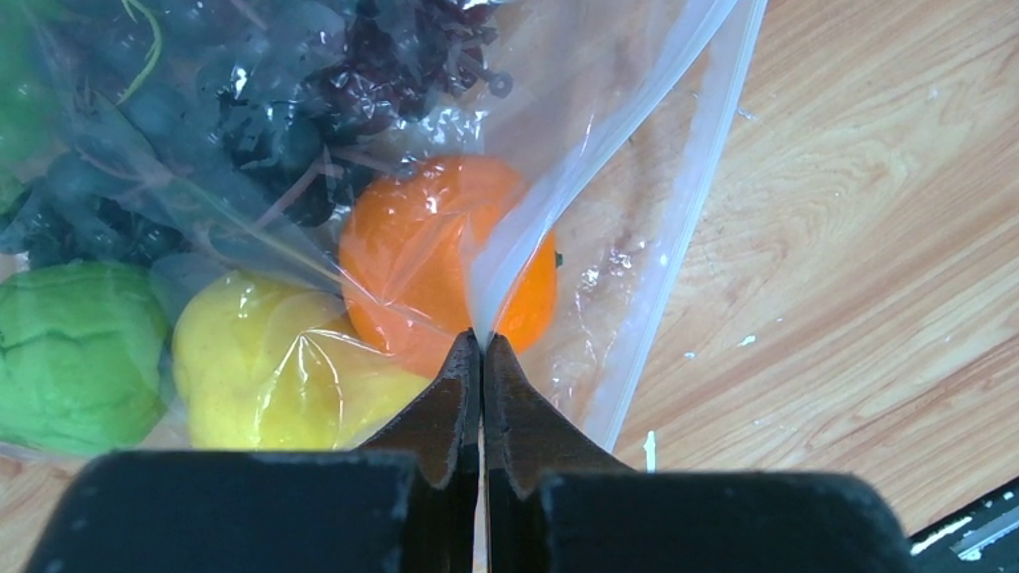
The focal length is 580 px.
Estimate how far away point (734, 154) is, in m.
0.228
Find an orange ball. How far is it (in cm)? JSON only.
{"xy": [421, 222], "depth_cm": 16.0}
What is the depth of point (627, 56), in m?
0.214
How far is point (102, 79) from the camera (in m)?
0.171
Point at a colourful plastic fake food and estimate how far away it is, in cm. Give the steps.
Location: (53, 351)
Opposite edges: (52, 451), (59, 267)
Size in pixels = sqrt((59 - 52)**2 + (451 - 267)**2) = 184 px
Actual size ~ 5.7 cm
Depth = focal length * actual size / size in pixels = 580 * 5.7 / 184 = 18.0 cm
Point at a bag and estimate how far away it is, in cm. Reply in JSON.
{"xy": [261, 152], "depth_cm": 16.5}
